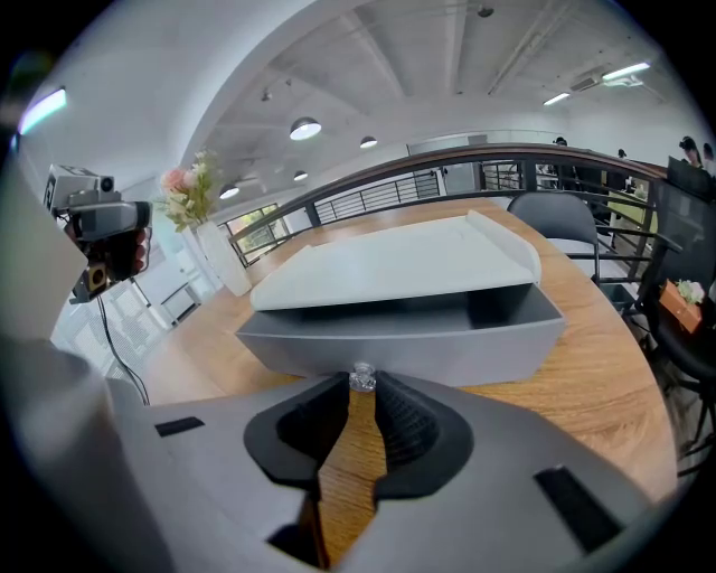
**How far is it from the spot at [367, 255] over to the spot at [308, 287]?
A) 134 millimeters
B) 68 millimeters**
B) 68 millimeters

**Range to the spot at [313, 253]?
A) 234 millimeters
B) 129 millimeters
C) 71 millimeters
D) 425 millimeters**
A) 234 millimeters

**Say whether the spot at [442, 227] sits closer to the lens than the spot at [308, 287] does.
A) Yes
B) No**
B) No

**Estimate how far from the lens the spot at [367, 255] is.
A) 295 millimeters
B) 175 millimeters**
B) 175 millimeters

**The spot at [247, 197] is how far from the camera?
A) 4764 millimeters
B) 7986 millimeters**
A) 4764 millimeters

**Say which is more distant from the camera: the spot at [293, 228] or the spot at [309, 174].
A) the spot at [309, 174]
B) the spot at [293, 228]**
B) the spot at [293, 228]

